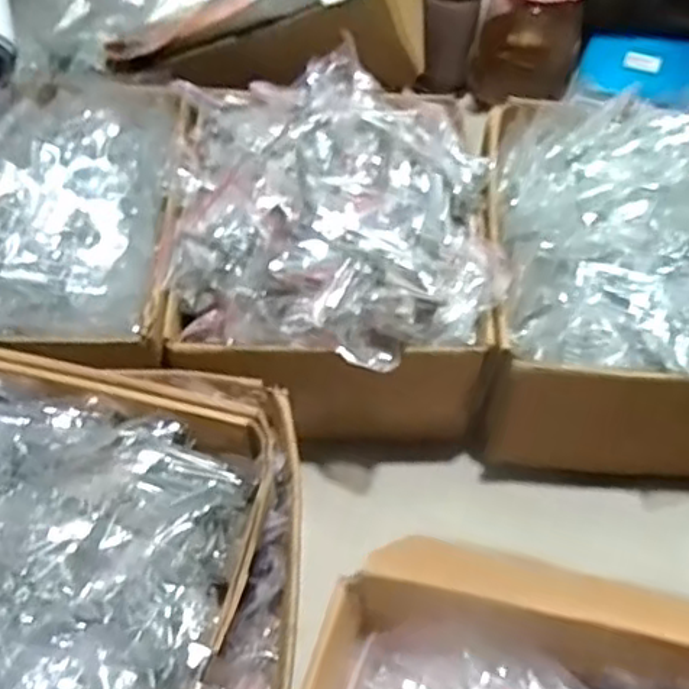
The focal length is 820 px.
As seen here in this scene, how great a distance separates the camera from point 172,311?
2.138ft

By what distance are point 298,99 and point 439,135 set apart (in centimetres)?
15.0

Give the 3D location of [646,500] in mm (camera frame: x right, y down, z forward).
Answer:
(259, 133, 681)

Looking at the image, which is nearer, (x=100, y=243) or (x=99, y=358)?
(x=99, y=358)

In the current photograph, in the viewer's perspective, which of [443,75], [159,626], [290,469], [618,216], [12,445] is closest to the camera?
[159,626]

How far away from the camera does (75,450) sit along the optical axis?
18.14 inches

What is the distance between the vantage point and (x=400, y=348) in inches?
24.40

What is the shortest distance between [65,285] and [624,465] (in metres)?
0.481

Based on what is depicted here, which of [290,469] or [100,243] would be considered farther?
[100,243]

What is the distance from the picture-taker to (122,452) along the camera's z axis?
0.453m

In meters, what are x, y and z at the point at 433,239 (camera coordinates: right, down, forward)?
(0.071, -0.080, 0.664)

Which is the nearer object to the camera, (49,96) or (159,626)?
(159,626)

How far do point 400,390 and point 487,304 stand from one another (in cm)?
10.9

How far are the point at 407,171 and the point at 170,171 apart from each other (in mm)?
207

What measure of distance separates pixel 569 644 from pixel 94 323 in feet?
1.412

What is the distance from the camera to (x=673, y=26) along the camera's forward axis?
3.907 ft

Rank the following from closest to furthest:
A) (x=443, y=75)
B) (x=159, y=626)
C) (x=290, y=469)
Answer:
1. (x=159, y=626)
2. (x=290, y=469)
3. (x=443, y=75)

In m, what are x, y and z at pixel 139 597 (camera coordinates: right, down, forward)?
(-0.099, 0.122, 0.386)

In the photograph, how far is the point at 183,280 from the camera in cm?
66.4

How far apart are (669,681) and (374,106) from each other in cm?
53.6

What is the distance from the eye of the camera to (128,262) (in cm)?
70.1

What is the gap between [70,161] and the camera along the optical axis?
2.390 feet

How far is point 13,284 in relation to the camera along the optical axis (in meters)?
0.666
